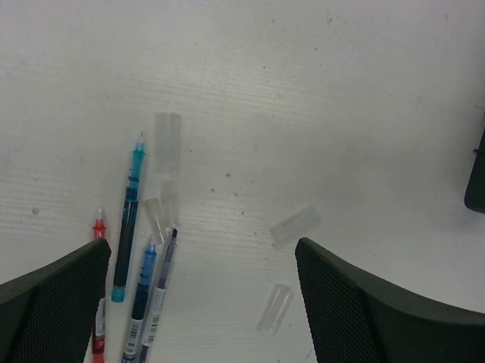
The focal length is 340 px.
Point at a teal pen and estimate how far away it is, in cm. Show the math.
Pixel: (129, 219)
Opposite edges: (118, 302), (139, 140)
Size in the image = √((139 − 118)² + (302 − 140)²) = 163 px
Physical size ≈ 11.9 cm
Distance = focal length × physical size ÷ size in the image = 340 × 11.9 ÷ 163 = 24.8 cm
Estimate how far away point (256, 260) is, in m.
0.270
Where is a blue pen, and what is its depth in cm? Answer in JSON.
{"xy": [138, 313], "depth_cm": 24.9}
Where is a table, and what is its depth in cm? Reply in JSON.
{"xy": [323, 103], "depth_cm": 25.4}
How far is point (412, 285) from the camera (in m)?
0.313
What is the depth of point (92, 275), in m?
0.134
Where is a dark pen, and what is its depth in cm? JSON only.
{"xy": [158, 292], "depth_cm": 25.1}
